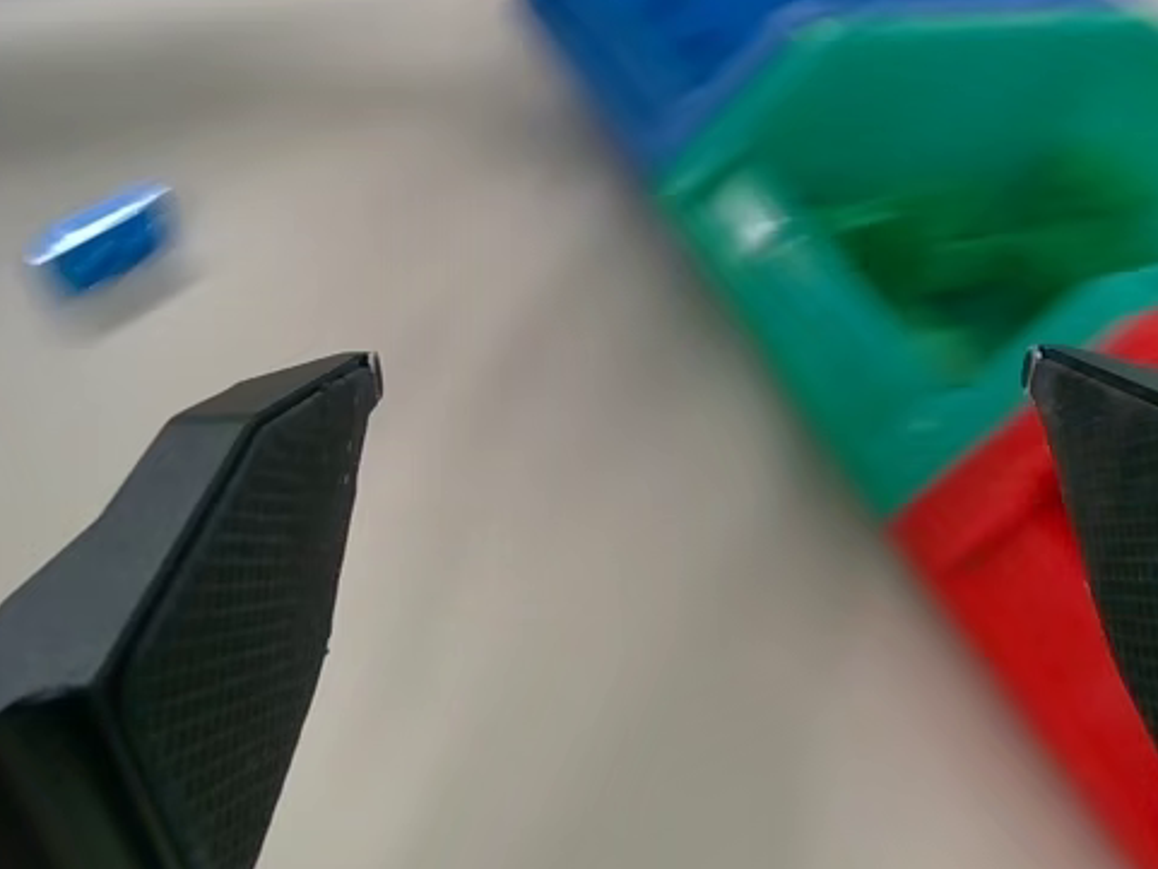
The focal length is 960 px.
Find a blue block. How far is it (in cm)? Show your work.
Location: (107, 239)
Edges: (41, 272), (173, 209)
Apparent size = sqrt((173 - 41)**2 + (272 - 209)**2) = 146 px
Physical size ~ 3.6 cm
Depth = focal length * physical size / apparent size = 960 * 3.6 / 146 = 23.7 cm
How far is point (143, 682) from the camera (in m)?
0.056
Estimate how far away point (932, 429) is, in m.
0.211
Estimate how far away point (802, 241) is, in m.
0.244
